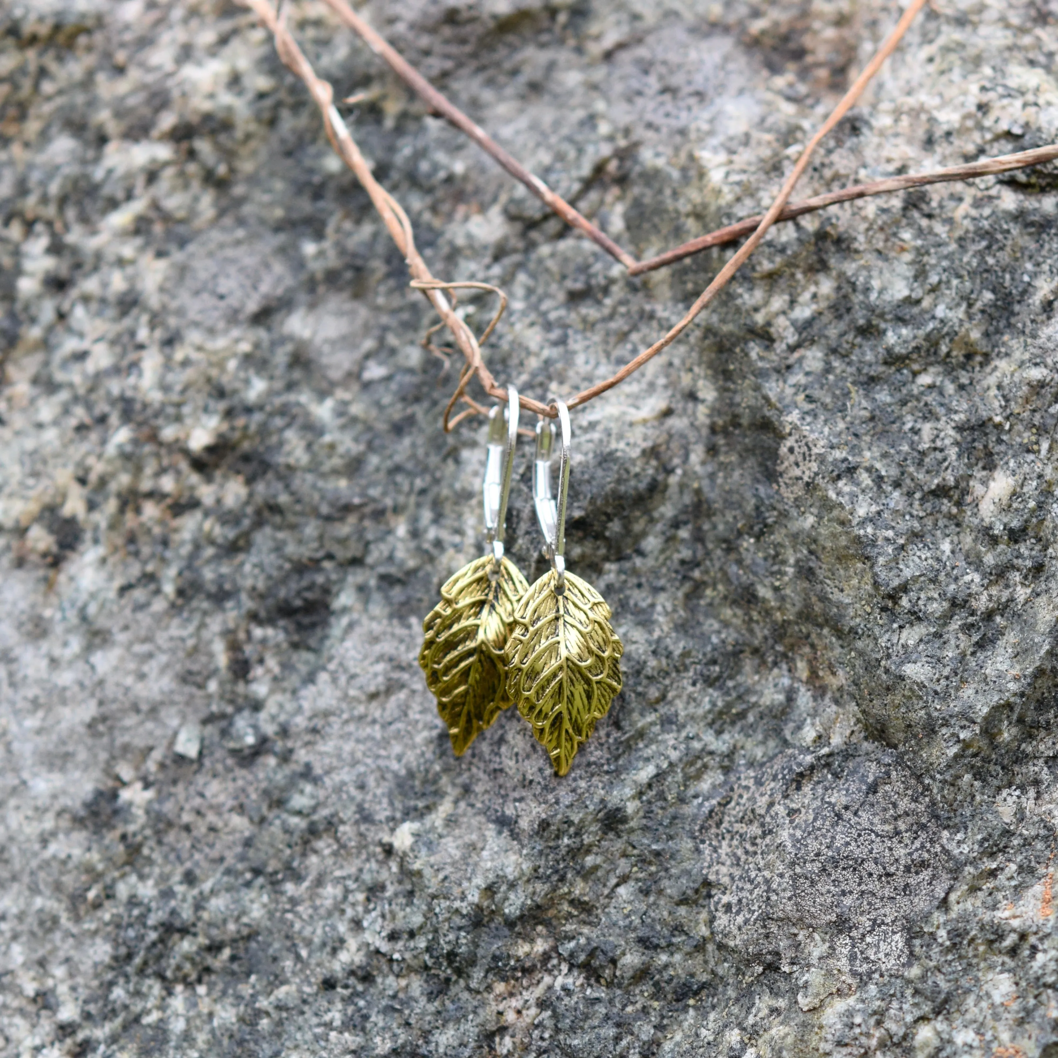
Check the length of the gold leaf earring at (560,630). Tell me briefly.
Around 33 millimetres long.
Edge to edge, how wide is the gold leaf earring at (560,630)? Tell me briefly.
Around 9 millimetres, I'd say.
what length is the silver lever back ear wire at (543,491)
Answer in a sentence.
My estimate is 18 millimetres.
